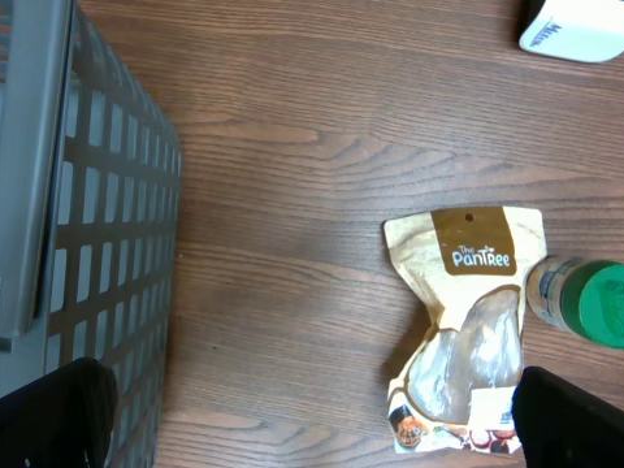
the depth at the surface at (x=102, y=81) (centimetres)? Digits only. 19.1
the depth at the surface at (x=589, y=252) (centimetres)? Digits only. 40.5
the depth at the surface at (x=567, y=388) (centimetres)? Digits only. 8.0
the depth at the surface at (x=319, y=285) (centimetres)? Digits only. 40.8
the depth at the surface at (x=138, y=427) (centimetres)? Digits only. 30.6
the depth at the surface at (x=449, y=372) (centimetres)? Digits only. 36.2
